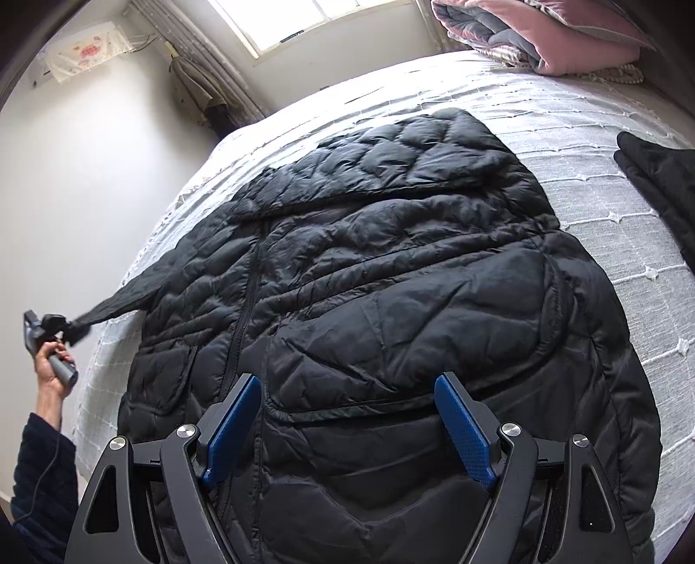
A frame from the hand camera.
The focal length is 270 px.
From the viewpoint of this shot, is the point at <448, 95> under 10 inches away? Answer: no
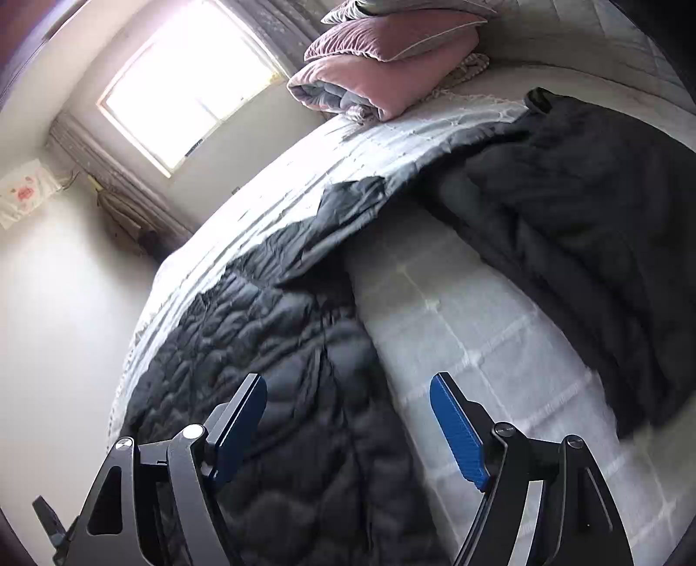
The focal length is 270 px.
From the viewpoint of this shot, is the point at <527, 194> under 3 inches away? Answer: no
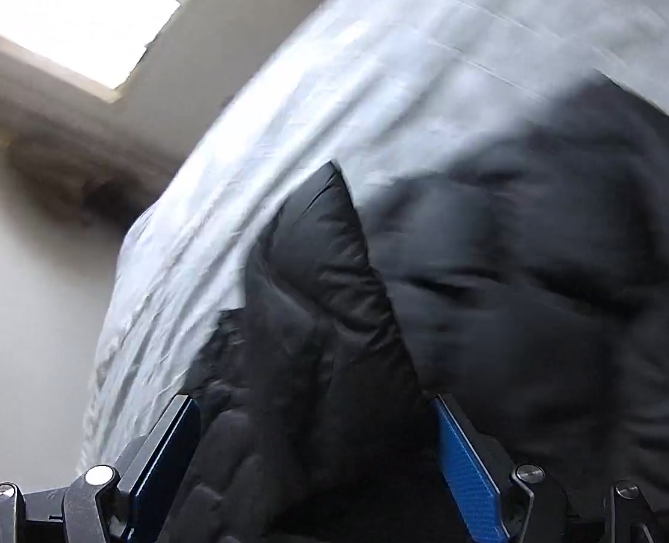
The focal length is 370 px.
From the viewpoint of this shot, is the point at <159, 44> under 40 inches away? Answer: no
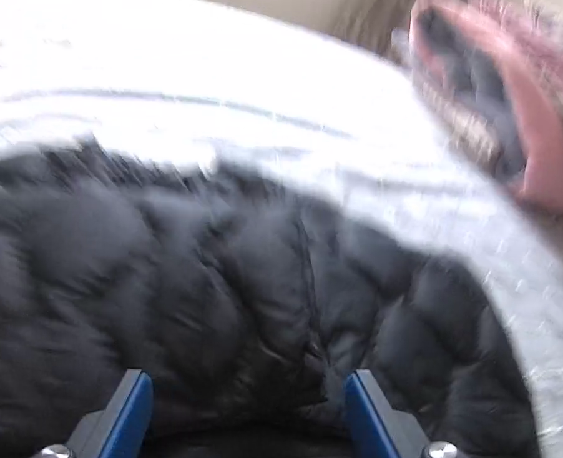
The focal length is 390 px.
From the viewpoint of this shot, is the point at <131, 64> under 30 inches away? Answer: yes
